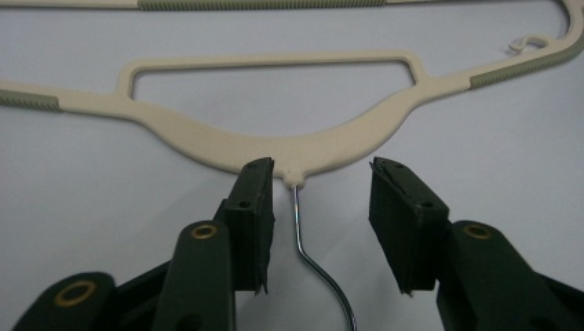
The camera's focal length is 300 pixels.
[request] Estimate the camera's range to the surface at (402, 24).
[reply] 18.3 centimeters.
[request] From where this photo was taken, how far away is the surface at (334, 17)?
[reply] 18.1 centimeters.
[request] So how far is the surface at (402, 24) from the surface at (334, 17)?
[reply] 4.3 centimeters.
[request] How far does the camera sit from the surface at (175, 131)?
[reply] 13.2 centimeters.
